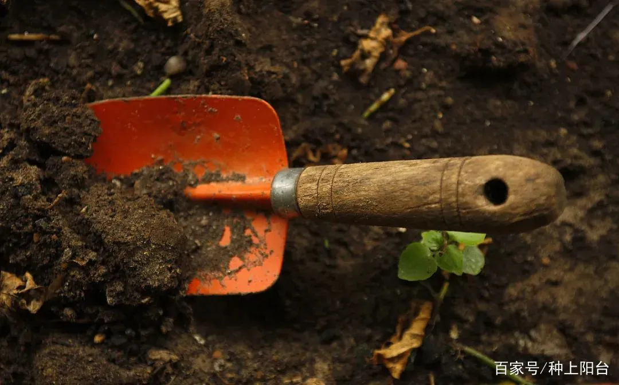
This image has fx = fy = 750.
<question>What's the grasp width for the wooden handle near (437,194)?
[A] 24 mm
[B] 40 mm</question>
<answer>A</answer>
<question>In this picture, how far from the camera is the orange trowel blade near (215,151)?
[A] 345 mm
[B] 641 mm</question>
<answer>A</answer>
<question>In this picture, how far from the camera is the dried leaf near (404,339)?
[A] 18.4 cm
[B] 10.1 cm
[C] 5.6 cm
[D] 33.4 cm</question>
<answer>D</answer>
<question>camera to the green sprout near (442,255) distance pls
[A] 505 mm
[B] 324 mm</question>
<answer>B</answer>
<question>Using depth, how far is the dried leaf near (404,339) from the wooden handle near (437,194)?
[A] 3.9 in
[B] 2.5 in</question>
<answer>A</answer>
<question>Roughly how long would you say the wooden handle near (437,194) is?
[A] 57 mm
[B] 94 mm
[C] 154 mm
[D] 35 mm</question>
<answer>B</answer>
